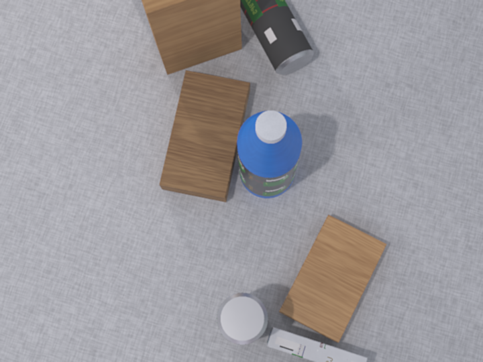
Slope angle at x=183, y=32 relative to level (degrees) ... 90
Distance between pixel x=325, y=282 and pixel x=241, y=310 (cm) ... 15
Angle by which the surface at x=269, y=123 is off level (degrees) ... 0
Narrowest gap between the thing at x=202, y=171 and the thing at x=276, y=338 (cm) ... 16
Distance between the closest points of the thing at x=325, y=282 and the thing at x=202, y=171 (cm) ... 12
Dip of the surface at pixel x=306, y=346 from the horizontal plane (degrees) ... 0
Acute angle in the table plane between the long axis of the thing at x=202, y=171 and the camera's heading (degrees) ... 16
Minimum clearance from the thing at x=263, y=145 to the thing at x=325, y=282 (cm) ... 6
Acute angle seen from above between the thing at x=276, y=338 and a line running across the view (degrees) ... 18
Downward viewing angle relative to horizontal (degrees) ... 79
